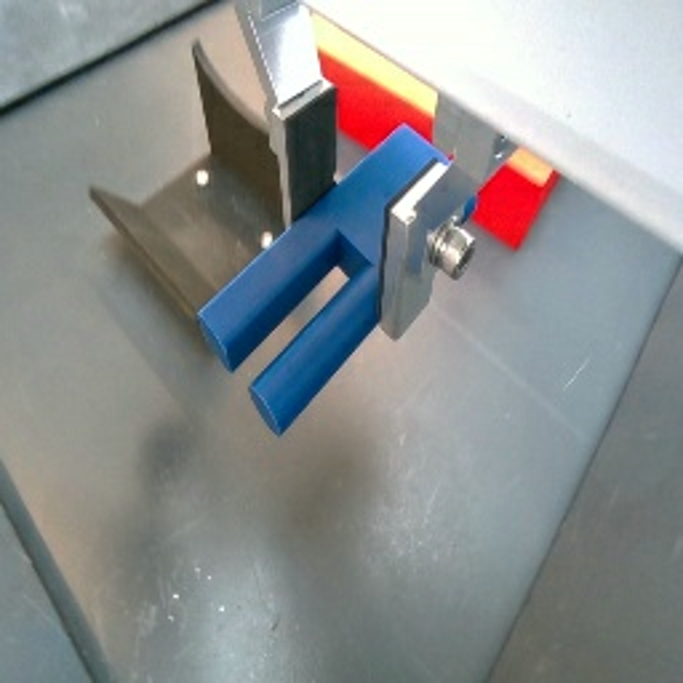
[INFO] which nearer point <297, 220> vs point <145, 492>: Point <297, 220>.
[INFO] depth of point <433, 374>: 269 mm.
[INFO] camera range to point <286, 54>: 123 mm.
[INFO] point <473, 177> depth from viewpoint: 100 mm.
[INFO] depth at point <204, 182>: 326 mm.
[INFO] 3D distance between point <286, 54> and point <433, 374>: 184 mm.
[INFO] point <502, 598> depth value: 212 mm.
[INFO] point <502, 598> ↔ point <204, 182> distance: 293 mm.
